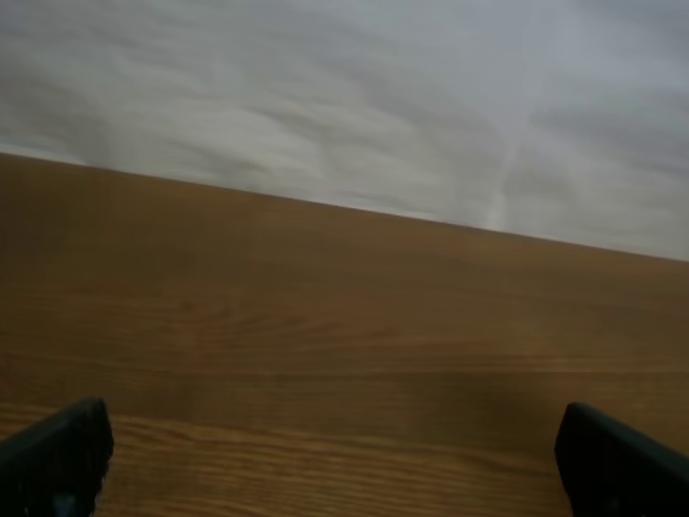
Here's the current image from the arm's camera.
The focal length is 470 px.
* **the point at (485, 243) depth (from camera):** 63.5 centimetres
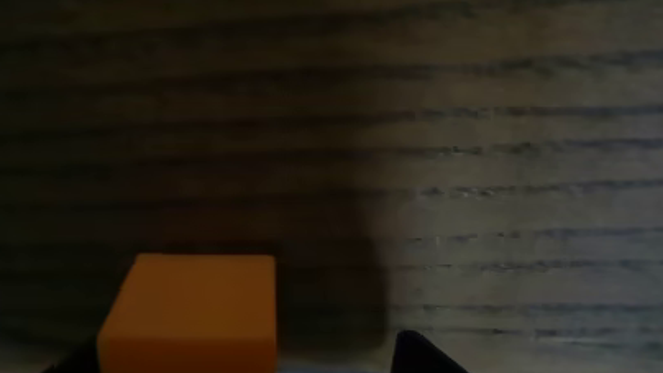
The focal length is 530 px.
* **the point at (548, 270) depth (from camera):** 10.8 centimetres
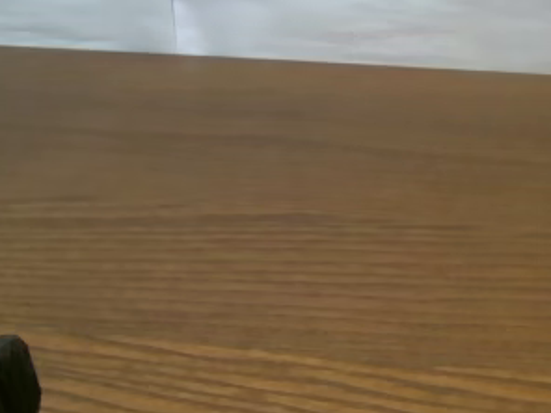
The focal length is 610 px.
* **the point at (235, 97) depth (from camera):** 56.9 centimetres
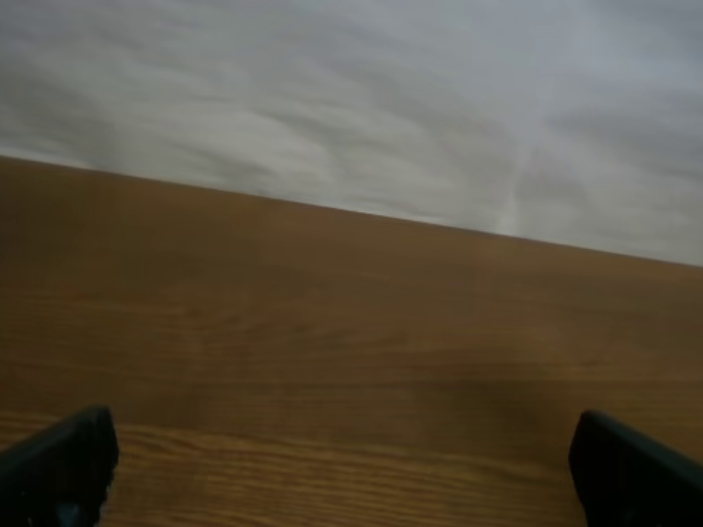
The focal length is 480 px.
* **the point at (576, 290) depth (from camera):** 56.9 centimetres
